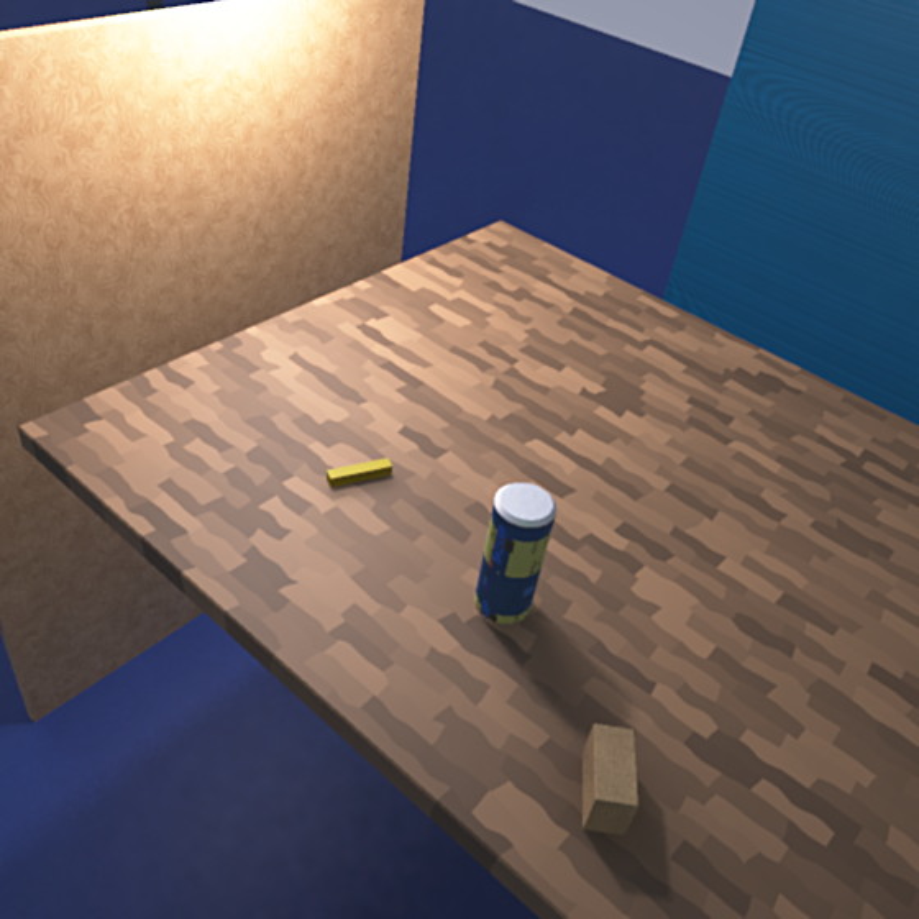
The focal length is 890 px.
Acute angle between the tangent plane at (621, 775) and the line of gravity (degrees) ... 90
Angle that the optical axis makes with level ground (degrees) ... 40
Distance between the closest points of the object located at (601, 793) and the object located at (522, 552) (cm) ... 14
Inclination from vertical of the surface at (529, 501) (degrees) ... 90
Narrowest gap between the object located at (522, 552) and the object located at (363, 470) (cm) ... 17
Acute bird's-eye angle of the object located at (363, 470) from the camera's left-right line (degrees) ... 25
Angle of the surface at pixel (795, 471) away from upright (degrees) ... 90
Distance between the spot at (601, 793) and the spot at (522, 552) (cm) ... 20
